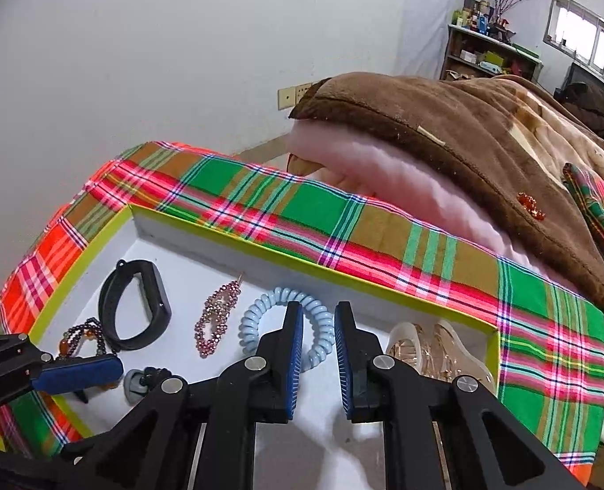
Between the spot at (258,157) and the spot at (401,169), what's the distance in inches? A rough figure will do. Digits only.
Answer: 36
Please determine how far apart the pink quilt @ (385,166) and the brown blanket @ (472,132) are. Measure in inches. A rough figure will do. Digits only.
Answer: 6
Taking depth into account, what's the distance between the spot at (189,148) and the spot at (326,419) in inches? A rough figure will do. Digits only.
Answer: 12
